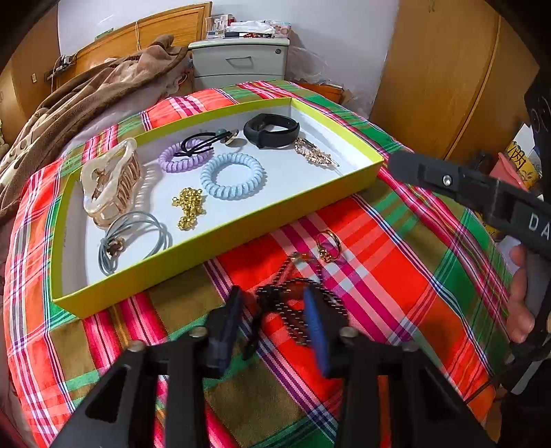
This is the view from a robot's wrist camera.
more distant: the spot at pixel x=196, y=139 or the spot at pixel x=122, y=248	the spot at pixel x=196, y=139
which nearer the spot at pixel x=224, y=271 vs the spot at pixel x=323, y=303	the spot at pixel x=323, y=303
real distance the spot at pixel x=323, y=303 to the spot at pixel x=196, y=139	20.1 cm
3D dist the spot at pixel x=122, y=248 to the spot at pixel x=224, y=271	8.2 cm
